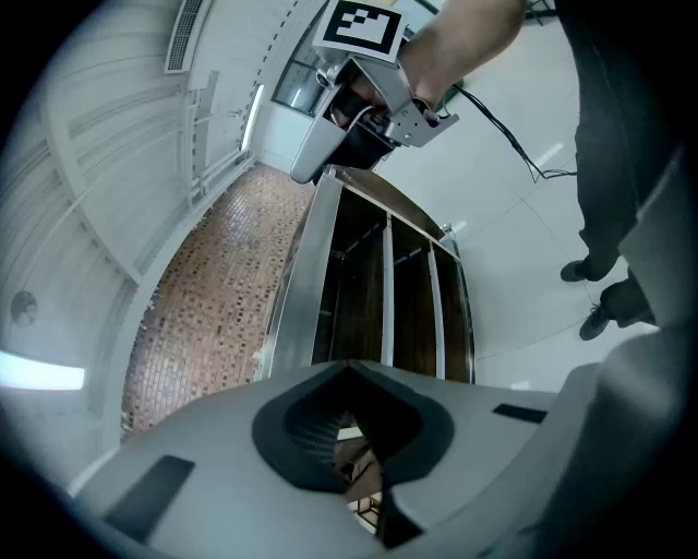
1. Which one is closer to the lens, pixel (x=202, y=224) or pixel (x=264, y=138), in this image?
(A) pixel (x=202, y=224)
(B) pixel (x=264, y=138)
A
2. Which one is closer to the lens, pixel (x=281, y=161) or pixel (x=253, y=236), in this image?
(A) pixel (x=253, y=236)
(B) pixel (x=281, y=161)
A
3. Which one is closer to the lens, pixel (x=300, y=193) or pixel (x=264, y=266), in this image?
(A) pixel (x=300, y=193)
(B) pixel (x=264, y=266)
B
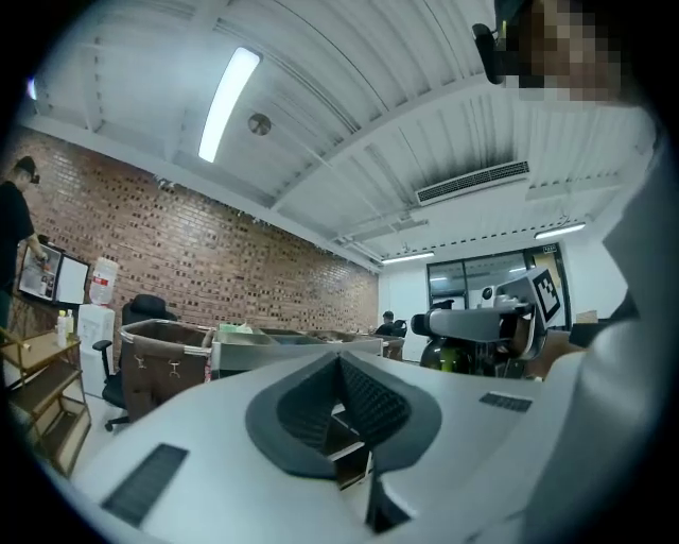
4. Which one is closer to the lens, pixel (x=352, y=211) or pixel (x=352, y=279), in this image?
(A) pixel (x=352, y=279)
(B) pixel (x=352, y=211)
B
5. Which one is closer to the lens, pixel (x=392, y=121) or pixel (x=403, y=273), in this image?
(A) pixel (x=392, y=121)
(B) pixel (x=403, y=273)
A
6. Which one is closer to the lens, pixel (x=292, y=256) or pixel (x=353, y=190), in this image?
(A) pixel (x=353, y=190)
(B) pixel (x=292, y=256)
A
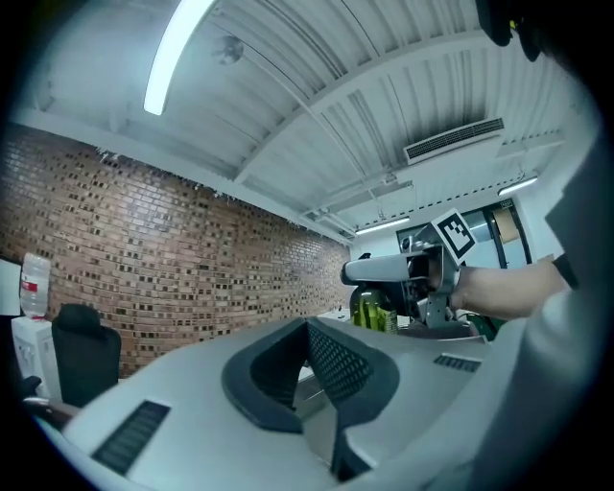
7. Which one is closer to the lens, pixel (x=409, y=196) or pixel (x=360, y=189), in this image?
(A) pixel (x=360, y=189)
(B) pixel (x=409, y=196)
A
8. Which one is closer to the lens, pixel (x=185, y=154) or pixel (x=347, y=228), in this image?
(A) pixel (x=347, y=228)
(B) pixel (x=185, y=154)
B
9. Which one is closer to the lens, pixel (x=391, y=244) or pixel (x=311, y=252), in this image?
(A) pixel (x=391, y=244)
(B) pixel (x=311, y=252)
B
